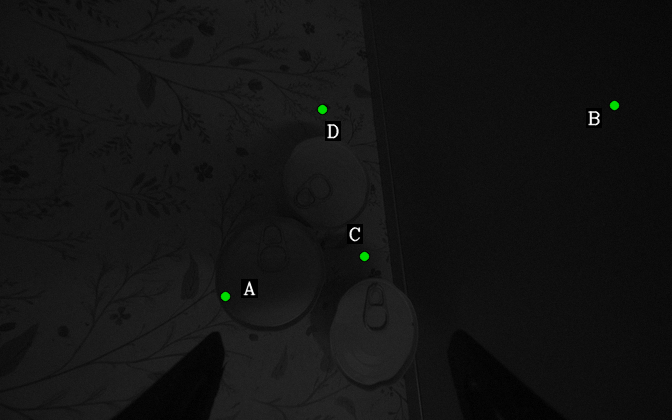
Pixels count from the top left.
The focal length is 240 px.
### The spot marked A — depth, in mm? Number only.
155

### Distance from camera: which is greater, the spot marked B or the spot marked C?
spot marked C

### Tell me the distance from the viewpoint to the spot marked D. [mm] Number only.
278

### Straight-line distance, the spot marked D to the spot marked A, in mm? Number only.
212

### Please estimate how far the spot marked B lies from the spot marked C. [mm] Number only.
200

